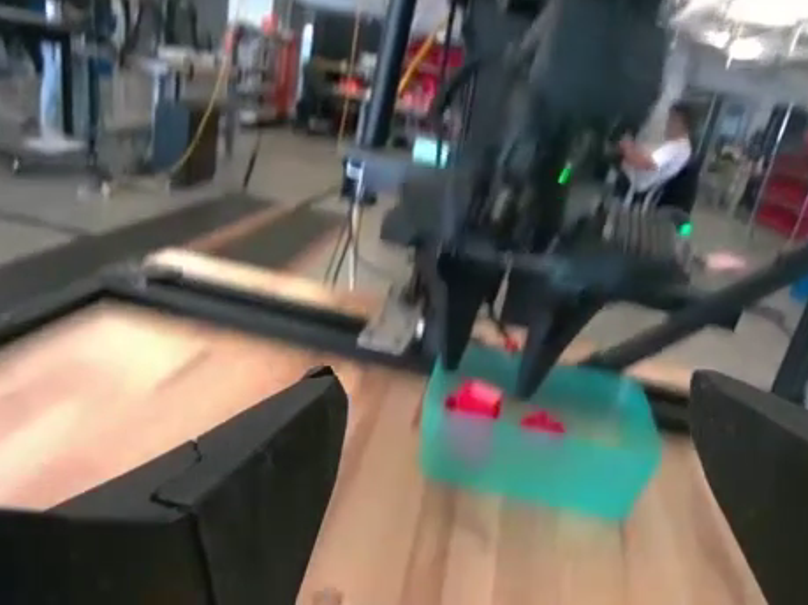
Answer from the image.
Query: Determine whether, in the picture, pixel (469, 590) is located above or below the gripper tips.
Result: Below
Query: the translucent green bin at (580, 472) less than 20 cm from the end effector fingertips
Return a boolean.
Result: False
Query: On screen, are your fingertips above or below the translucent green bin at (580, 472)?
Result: Above
